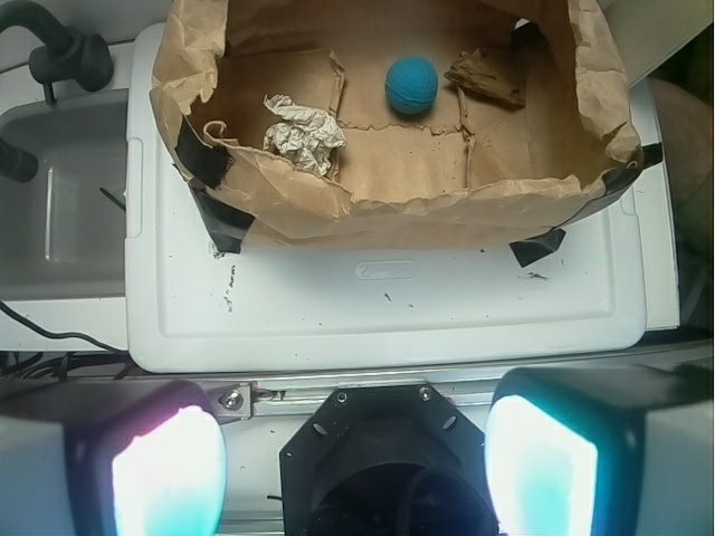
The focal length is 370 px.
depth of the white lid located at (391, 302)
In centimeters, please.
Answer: 28.5 cm
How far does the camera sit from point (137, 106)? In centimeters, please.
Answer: 30.1 cm
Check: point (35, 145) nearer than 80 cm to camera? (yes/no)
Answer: Yes
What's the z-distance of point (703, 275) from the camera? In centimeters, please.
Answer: 28.1 cm
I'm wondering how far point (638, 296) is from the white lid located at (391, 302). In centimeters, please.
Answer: 20.1 cm
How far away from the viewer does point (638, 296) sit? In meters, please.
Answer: 0.281 m
